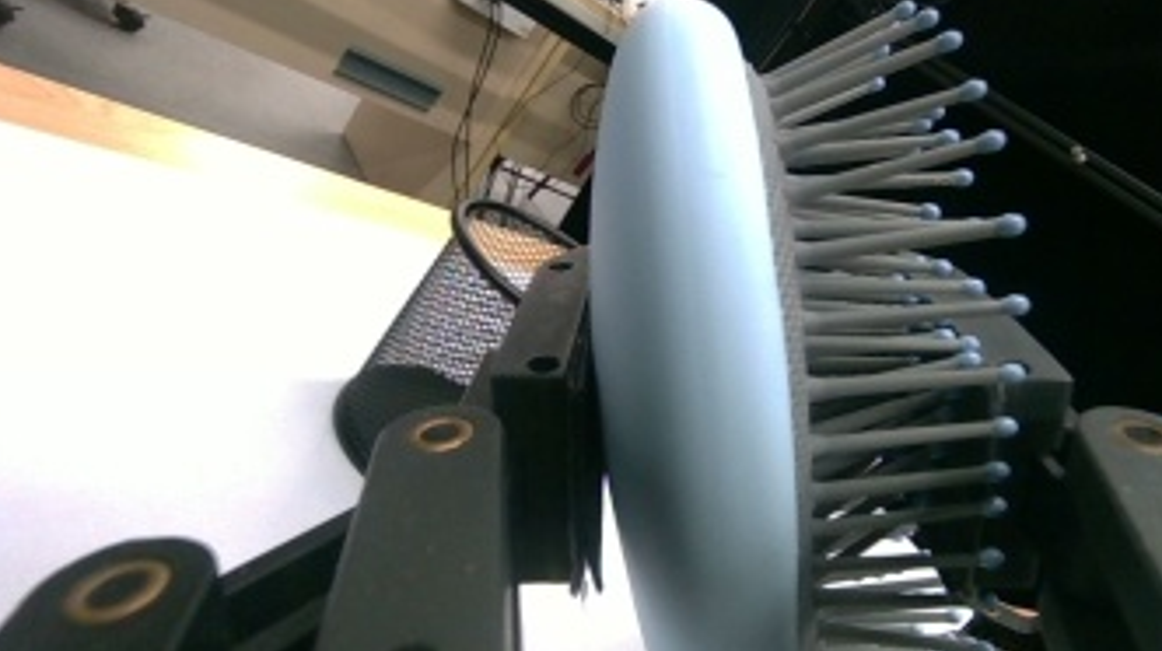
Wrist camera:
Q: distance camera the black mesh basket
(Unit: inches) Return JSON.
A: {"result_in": 10.6}
